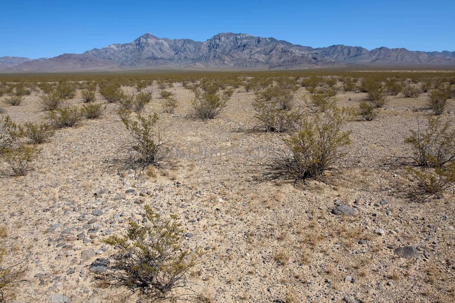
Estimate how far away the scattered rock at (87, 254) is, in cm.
396.1
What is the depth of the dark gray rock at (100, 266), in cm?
372.7
